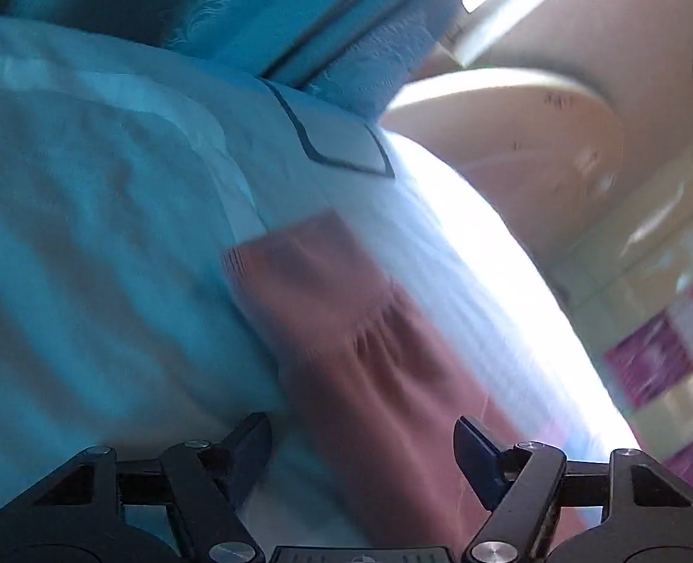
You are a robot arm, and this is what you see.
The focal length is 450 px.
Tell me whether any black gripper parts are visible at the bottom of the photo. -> Yes, they are.
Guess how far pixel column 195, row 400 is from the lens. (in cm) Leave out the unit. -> 13.9
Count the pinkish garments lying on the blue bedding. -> There is one pinkish garment on the blue bedding.
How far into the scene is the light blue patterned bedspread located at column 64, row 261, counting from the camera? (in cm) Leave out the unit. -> 13.2
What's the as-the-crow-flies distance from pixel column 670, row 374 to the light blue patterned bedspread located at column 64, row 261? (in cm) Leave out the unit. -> 262.2
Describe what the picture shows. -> A tilted view from a gripper camera shows a dusty pink piece of clothing lying on light blue bedding, with black gripper parts along the bottom edge and a rounded beige panel in the background.
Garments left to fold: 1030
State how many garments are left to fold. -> 1030 garments
